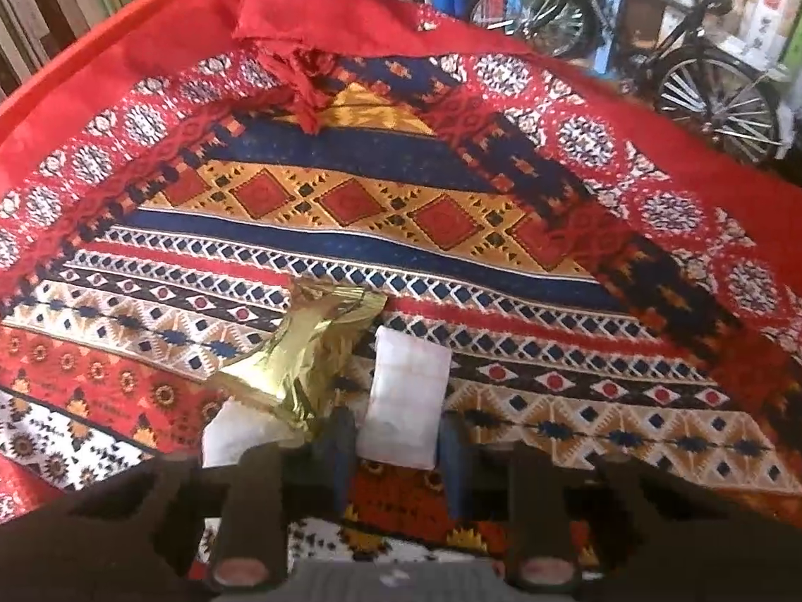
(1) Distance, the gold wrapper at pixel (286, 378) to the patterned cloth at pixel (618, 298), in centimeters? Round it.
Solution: 13 centimeters
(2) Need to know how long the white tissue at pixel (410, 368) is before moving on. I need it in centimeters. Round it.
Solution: 4 centimeters
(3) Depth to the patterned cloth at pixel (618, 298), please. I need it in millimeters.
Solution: 199 millimeters
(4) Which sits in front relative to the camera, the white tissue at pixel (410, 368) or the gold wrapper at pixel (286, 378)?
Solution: The white tissue
